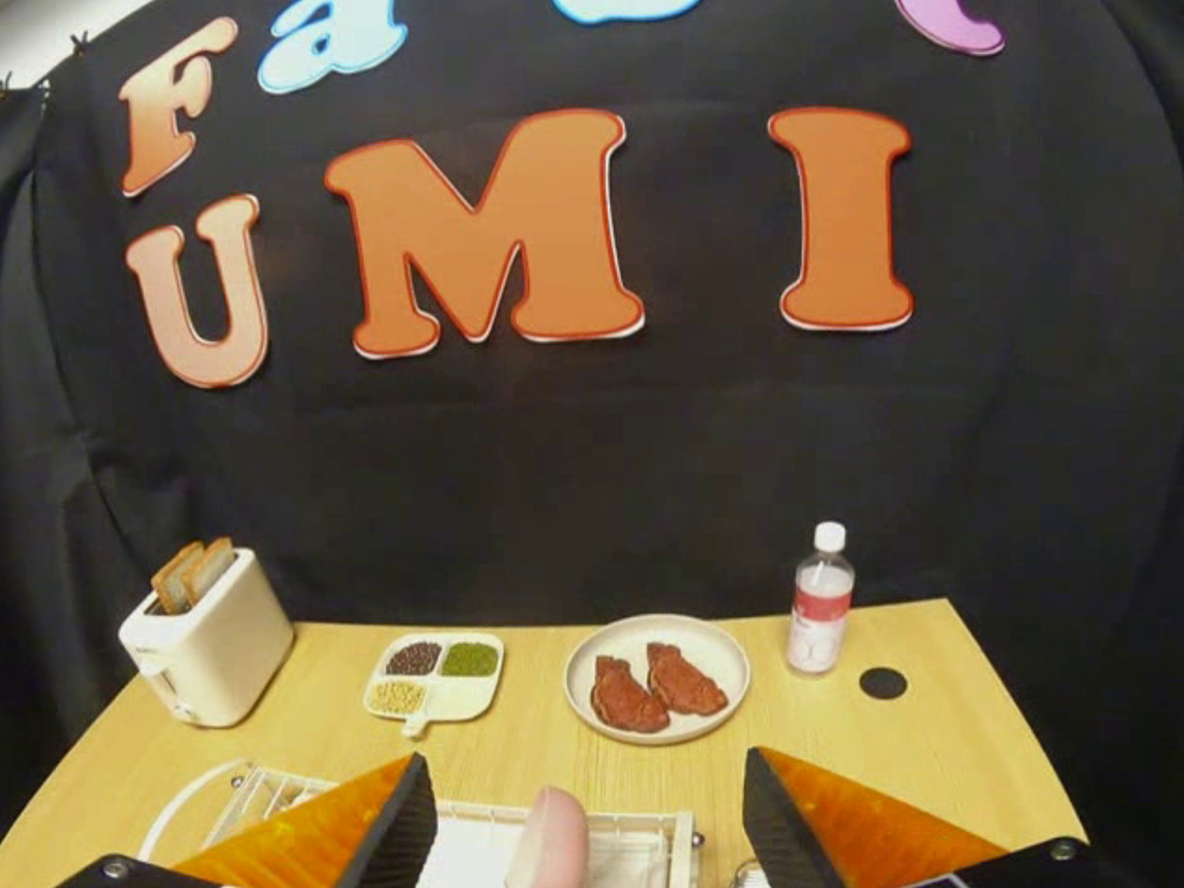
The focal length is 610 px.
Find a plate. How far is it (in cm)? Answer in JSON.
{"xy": [625, 635], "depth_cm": 67.9}
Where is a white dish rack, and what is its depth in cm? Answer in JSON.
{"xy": [649, 877], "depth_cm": 38.8}
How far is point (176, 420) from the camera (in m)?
0.795
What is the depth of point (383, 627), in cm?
75.1
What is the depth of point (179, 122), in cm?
52.7
